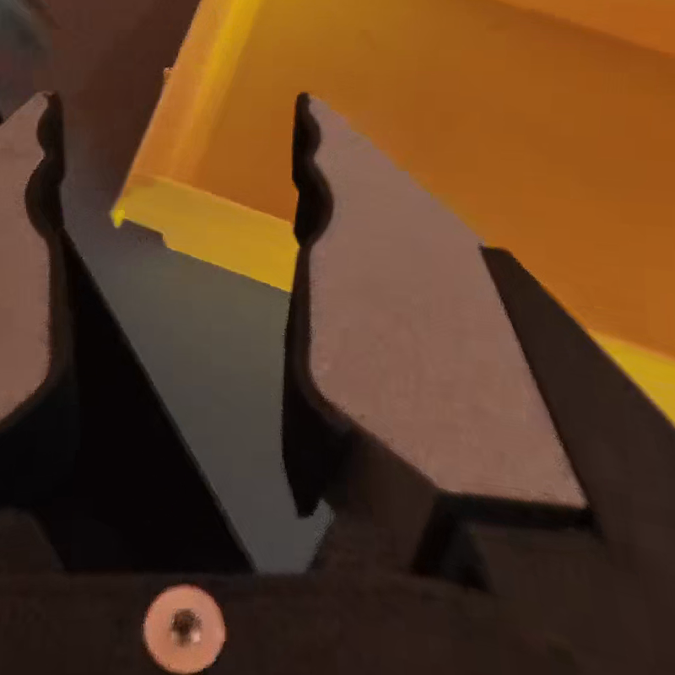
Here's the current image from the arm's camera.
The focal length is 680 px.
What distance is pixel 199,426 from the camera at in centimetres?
27.6 cm
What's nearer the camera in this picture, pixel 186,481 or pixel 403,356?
pixel 403,356
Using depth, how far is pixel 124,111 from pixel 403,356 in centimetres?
25.0 cm
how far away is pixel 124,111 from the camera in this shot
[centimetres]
28.6 cm
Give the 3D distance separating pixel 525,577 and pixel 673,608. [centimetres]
1.1 cm
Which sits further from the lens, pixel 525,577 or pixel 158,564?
pixel 158,564
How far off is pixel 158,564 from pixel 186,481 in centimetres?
3.3 cm
